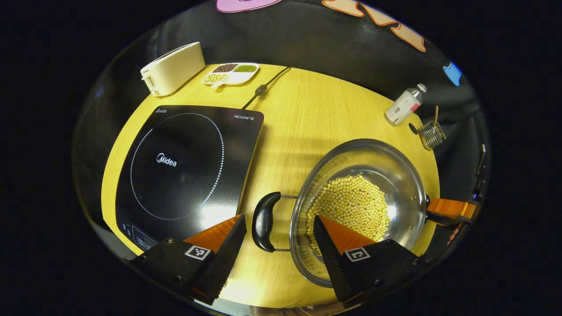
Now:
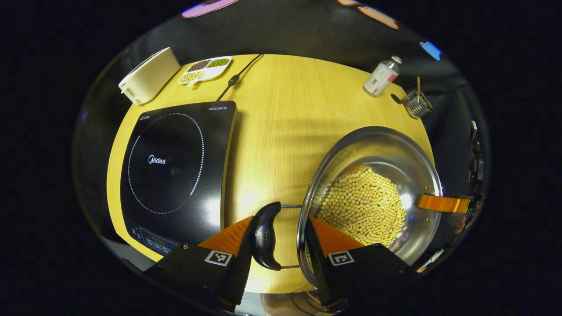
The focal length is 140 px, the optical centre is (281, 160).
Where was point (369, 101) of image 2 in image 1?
[389, 129]
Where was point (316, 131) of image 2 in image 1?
hidden
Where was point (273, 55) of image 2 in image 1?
[301, 70]
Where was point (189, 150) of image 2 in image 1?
[205, 157]
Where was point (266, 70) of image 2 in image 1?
[293, 85]
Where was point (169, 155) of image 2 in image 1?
[181, 157]
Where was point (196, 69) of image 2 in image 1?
[222, 71]
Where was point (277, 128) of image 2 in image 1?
[301, 148]
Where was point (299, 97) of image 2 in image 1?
[324, 118]
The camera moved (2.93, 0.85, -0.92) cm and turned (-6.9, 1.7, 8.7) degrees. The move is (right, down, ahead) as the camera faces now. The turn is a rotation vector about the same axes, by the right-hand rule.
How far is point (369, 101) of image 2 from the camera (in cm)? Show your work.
In image 1: (389, 129)
Lens distortion: too large to triangulate
Estimated depth ≈ 32.0 cm
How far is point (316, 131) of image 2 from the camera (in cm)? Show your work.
In image 1: hidden, so can't triangulate
Estimated depth ≈ 26.6 cm
